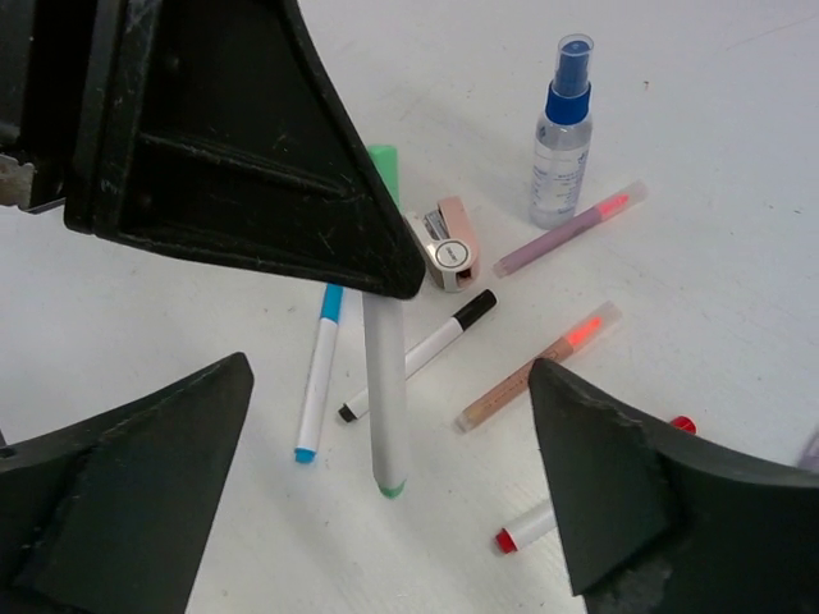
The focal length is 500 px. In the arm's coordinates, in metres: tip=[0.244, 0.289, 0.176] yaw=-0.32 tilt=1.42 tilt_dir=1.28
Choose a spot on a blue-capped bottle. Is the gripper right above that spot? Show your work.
Blue-capped bottle: at (564, 124)
Going straight down, the gripper lands at: (398, 391)
Offset right in the image ≈ 0.081 m
Offset up in the image ≈ 0.167 m
Image right, in the arm's axes = (cos(yaw), sin(yaw)) = (cos(-0.32), sin(-0.32)) = (0.949, -0.315)
Image up, in the arm's axes = (-sin(yaw), cos(yaw)) = (0.315, 0.949)
Move = offset right × image right + offset up × image up = 0.081 × (0.949, -0.315) + 0.167 × (0.315, 0.949) = (0.129, 0.133) m
Goal = tip + move = (0.244, 0.289) + (0.129, 0.133) = (0.373, 0.422) m
Distance to move = √(0.129² + 0.133²) = 0.185 m
Lined up (within 0.02 m)? 0.185 ≥ 0.02, so no
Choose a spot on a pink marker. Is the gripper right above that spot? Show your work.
Pink marker: at (635, 192)
Going straight down, the gripper lands at: (398, 391)
Offset right in the image ≈ 0.139 m
Offset up in the image ≈ 0.186 m
Image right, in the arm's axes = (cos(yaw), sin(yaw)) = (cos(-0.32), sin(-0.32)) = (0.949, -0.315)
Image up, in the arm's axes = (-sin(yaw), cos(yaw)) = (0.315, 0.949)
Move = offset right × image right + offset up × image up = 0.139 × (0.949, -0.315) + 0.186 × (0.315, 0.949) = (0.191, 0.133) m
Goal = tip + move = (0.244, 0.289) + (0.191, 0.133) = (0.435, 0.422) m
Distance to move = √(0.191² + 0.133²) = 0.233 m
Lined up (within 0.02 m)? 0.233 ≥ 0.02, so no
